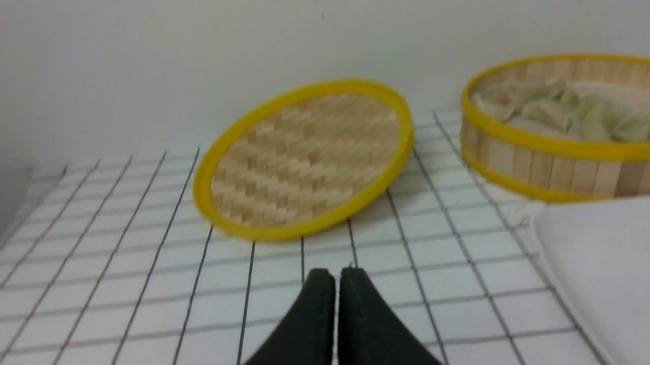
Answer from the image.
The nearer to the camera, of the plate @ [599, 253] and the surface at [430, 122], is the plate @ [599, 253].
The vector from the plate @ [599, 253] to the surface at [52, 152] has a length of 0.66 m.
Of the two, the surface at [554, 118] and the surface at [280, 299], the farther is the surface at [554, 118].
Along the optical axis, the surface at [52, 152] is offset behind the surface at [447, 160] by 0.10 m.
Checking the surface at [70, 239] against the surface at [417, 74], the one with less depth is the surface at [70, 239].
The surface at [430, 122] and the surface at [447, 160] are 0.11 m apart.
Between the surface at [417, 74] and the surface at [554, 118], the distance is 0.19 m.
